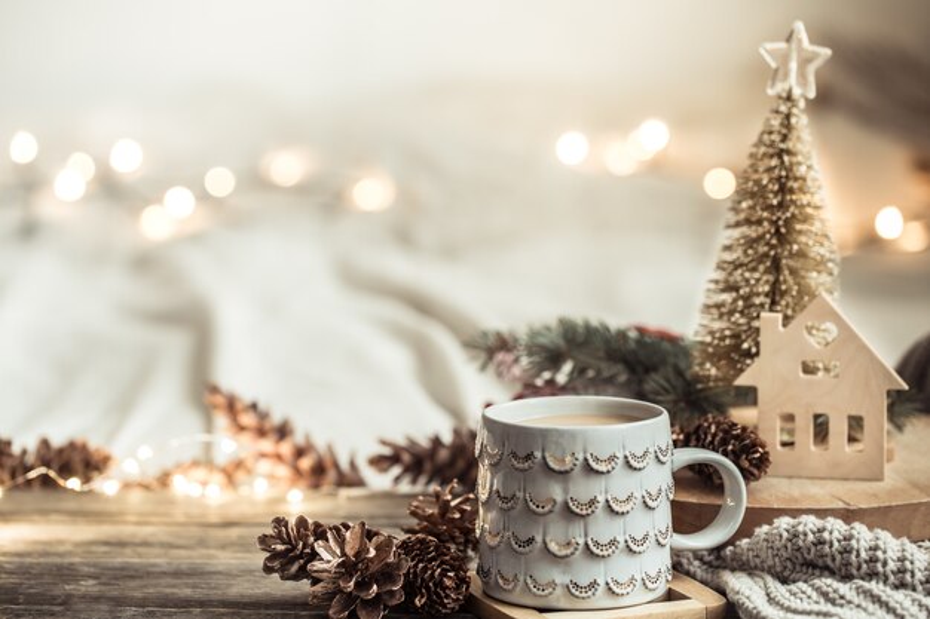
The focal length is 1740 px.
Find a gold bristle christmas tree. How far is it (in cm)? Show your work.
Pixel: (771, 224)
Opposite edges: (730, 382), (801, 25)
Size in the image = sqrt((801 - 730)^2 + (382 - 25)^2) = 364 px
Actual size: about 20.8 cm
Distance = focal length * actual size / size in the image = 1740 * 20.8 / 364 = 99.4 cm
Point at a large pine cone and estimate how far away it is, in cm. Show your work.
Pixel: (431, 459)
Opposite edges: (369, 462), (474, 457)
Size in the image = sqrt((474 - 369)^2 + (462 - 457)^2) = 105 px
Actual size: about 6.6 cm
Distance = focal length * actual size / size in the image = 1740 * 6.6 / 105 = 109.4 cm
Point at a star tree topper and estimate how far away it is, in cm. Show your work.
Pixel: (794, 63)
Opposite edges: (789, 91), (801, 23)
Size in the image = sqrt((801 - 789)^2 + (91 - 23)^2) = 69 px
Actual size: about 4.0 cm
Distance = focal length * actual size / size in the image = 1740 * 4.0 / 69 = 100.9 cm
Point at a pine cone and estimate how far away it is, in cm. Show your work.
Pixel: (278, 447)
Opposite edges: (204, 400), (360, 486)
Size in the image = sqrt((360 - 204)^2 + (486 - 400)^2) = 178 px
Actual size: about 11.6 cm
Distance = focal length * actual size / size in the image = 1740 * 11.6 / 178 = 113.4 cm
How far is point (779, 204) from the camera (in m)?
0.990
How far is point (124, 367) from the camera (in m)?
1.472
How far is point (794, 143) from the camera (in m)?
0.987
